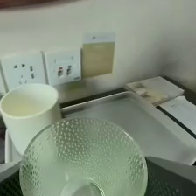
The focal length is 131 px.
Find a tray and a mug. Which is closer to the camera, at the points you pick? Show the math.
Tray: at (154, 122), depth ~ 26.8 cm
Mug: at (30, 110), depth ~ 20.0 cm
Comparison: 20.0 < 26.8
Closer: mug
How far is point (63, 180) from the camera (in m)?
0.095
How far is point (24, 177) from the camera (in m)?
0.068
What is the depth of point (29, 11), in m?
0.234
